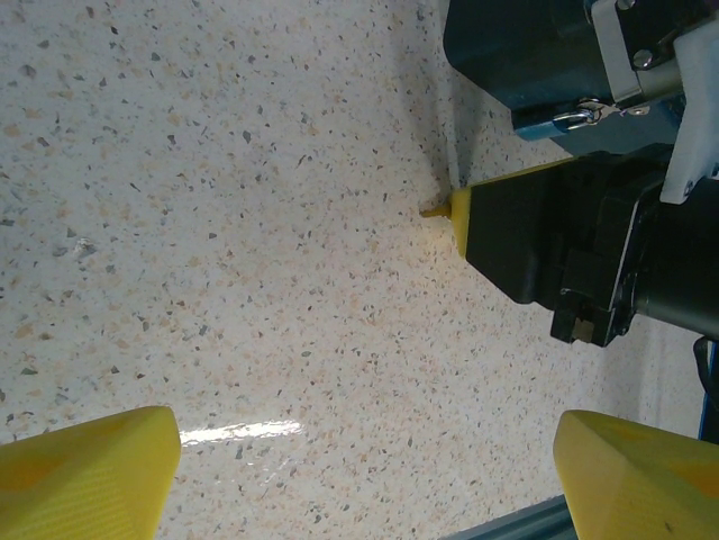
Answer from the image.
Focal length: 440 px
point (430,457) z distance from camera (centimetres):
24.9
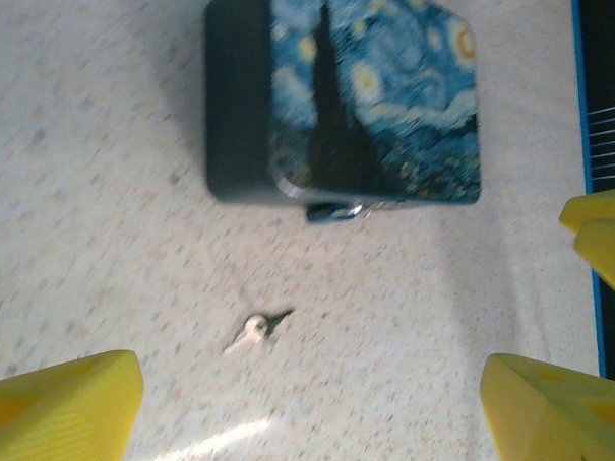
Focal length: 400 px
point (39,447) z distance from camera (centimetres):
6.1
